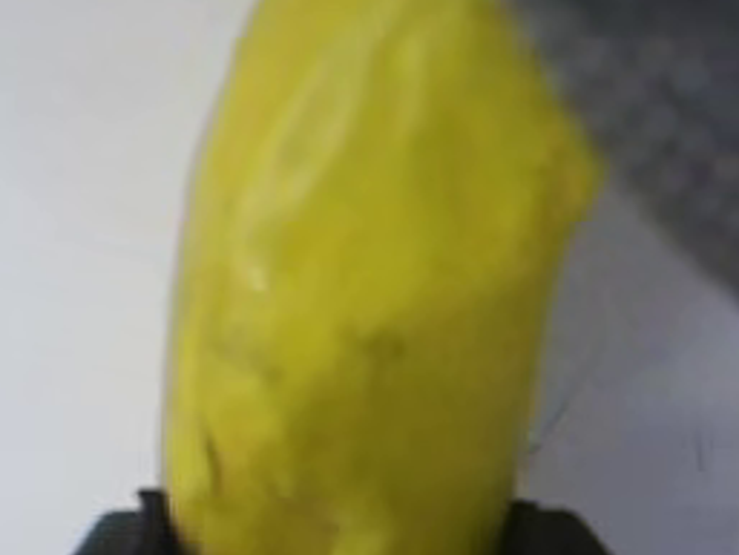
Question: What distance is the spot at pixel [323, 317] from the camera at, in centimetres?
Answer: 10 cm.

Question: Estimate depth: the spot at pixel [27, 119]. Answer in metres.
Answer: 0.15 m.

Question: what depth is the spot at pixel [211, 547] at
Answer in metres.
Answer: 0.10 m.

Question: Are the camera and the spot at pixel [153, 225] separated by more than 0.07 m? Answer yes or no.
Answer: Yes.

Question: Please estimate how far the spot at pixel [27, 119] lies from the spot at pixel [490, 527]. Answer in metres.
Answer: 0.07 m.

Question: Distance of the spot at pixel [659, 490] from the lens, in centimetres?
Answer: 16 cm.

